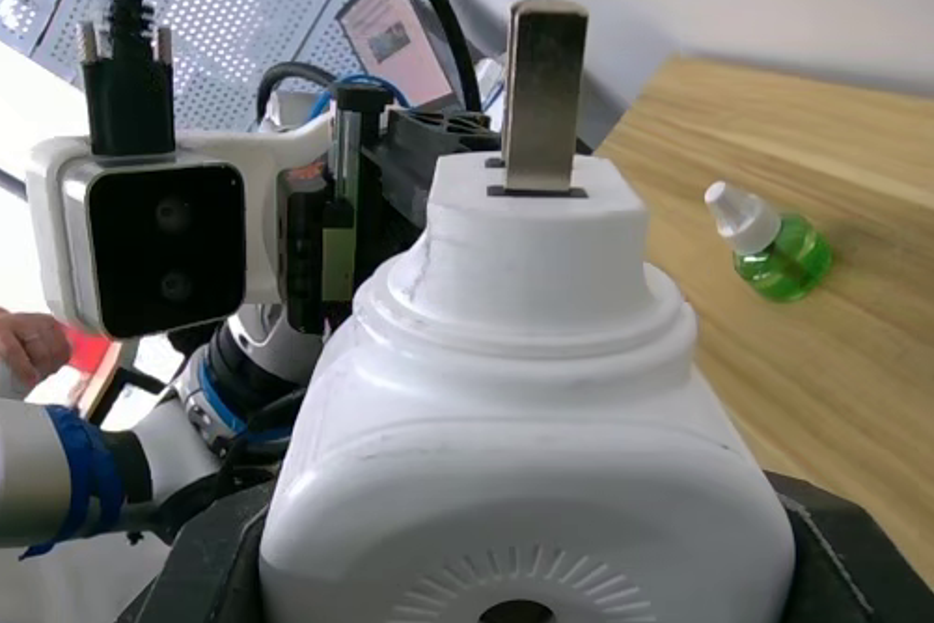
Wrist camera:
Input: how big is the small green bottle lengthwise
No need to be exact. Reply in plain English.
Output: The longest visible dimension of the small green bottle is 76 millimeters.
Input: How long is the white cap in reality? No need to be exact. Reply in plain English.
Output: At full length, the white cap measures close to 45 millimeters.
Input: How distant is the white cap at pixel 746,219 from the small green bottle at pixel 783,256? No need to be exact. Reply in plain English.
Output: Between the small green bottle at pixel 783,256 and the white cap at pixel 746,219, the distance is 29 millimeters.
